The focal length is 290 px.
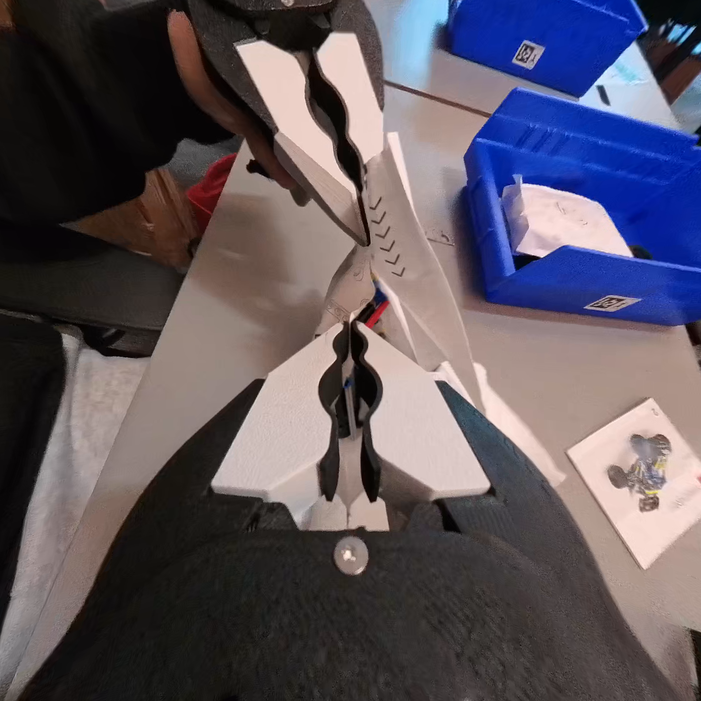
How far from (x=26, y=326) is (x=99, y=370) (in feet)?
0.23

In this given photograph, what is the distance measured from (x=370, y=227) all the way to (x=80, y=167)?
0.24 meters

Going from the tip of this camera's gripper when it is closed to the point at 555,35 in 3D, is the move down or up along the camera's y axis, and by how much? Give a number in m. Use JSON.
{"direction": "up", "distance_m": 0.496}

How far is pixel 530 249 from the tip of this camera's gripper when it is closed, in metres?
0.25

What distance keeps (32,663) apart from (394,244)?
30.0 centimetres

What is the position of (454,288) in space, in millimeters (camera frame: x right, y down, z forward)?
(115, -68, 325)

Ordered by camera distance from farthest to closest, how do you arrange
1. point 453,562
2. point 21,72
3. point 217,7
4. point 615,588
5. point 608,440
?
1. point 608,440
2. point 615,588
3. point 21,72
4. point 217,7
5. point 453,562

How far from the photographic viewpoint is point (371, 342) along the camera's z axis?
0.11 m

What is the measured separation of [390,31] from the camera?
510 mm

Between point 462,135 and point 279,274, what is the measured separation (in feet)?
1.21

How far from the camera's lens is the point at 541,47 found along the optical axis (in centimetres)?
49.3

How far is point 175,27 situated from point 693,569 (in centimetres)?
54.0

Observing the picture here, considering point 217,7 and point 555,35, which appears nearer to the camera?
point 217,7

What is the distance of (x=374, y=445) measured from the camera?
0.07 m

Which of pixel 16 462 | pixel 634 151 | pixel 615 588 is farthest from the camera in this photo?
pixel 634 151

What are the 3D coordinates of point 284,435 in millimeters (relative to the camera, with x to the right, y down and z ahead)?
(-17, 22, 76)

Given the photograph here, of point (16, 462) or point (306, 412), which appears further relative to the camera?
point (16, 462)

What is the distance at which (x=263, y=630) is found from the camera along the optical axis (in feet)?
0.14

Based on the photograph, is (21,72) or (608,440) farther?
(608,440)

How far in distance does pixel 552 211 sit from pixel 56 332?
1.678 ft

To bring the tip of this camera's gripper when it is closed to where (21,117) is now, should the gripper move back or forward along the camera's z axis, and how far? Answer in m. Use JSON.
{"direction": "forward", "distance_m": 0.043}

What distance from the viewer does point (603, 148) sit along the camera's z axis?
1.168ft

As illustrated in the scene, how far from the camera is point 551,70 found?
0.52m

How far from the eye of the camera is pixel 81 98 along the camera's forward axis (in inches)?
7.65

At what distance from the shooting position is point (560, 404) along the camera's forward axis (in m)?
0.29

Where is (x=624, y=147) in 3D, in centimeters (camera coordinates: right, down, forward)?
(32.9, -24.4, 35.4)

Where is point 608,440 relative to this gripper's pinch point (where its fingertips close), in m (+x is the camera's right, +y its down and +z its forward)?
(0.252, 0.102, 0.134)
